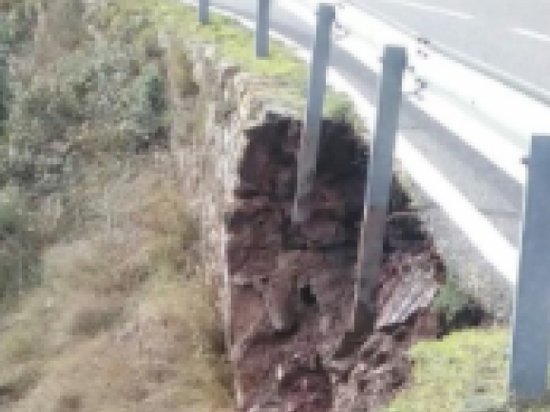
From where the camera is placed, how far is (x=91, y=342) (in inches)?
354

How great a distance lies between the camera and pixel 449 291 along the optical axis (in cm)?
477

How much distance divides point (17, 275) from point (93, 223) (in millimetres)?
923

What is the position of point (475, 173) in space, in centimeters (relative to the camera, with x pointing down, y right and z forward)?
(-18, 108, 618)

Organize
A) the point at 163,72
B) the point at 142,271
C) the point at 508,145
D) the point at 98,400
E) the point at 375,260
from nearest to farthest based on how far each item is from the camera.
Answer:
the point at 508,145 < the point at 375,260 < the point at 98,400 < the point at 142,271 < the point at 163,72

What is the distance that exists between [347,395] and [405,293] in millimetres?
657

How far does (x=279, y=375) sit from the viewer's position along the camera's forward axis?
6.12m

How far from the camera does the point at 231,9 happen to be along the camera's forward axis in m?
14.1

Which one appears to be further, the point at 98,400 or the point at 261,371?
the point at 98,400

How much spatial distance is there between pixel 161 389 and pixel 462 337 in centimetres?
361

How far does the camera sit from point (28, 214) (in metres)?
12.3

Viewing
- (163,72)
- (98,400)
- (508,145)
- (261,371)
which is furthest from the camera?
(163,72)

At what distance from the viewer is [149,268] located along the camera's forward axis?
960 cm

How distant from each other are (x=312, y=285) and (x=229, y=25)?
20.5 ft

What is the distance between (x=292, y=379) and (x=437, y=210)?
3.75 ft

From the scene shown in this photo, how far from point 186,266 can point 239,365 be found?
271cm

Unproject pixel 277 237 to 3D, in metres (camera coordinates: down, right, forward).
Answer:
(0.20, 0.02, 7.27)

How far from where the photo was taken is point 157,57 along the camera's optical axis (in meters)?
13.0

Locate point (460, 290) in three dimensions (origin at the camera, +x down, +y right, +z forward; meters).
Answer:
(0.35, 0.77, 4.77)

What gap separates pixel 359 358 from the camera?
5191 mm

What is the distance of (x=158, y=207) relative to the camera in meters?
10.6

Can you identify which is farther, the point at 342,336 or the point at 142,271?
the point at 142,271

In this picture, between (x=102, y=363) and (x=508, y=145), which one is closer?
(x=508, y=145)
